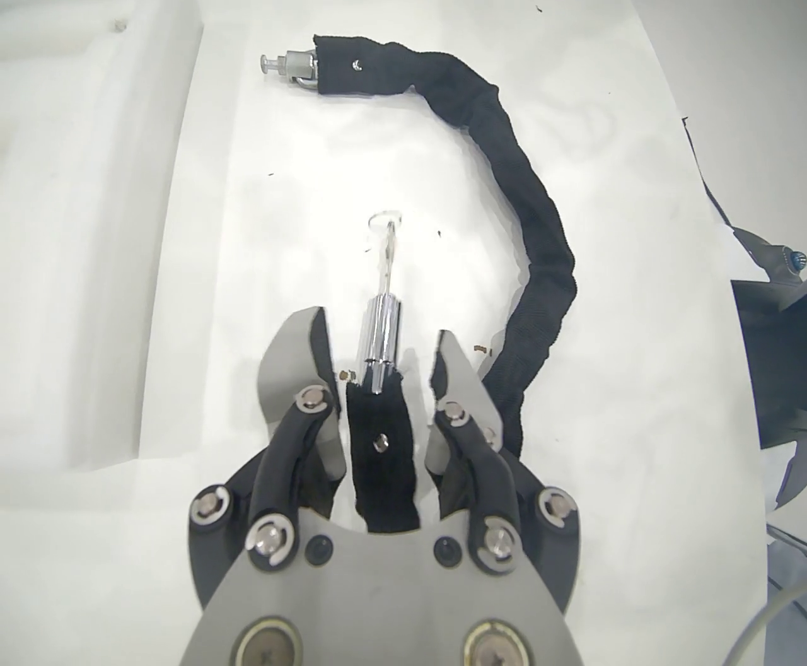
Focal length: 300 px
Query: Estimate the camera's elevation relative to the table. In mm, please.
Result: About 170 millimeters
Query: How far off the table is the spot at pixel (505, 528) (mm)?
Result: About 108 millimeters
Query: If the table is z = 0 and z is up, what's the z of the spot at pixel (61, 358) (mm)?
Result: About 42 millimeters
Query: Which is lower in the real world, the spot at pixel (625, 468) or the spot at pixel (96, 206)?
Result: The spot at pixel (625, 468)
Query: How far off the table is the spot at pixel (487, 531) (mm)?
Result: About 108 millimeters
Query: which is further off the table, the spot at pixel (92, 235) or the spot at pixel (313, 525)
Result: The spot at pixel (313, 525)
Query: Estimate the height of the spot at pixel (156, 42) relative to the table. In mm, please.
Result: About 32 millimeters
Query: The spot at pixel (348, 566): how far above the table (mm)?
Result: About 108 millimeters
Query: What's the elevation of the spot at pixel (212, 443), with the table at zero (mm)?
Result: About 0 millimeters
